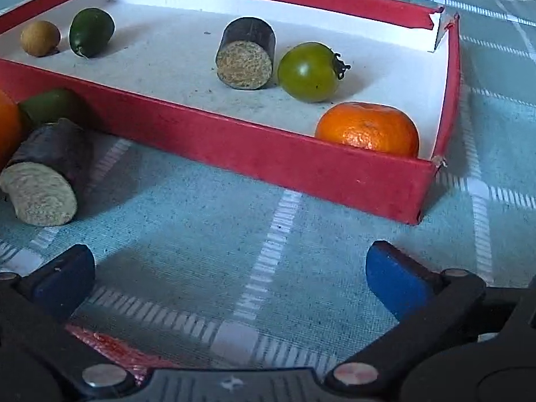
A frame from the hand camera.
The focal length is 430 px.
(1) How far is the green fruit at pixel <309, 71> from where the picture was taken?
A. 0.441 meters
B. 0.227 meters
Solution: B. 0.227 meters
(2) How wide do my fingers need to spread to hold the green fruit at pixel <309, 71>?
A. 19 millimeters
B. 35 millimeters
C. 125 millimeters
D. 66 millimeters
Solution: B. 35 millimeters
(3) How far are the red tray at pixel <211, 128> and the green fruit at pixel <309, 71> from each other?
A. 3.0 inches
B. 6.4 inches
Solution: A. 3.0 inches
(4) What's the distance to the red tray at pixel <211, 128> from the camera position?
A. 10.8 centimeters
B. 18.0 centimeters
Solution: B. 18.0 centimeters
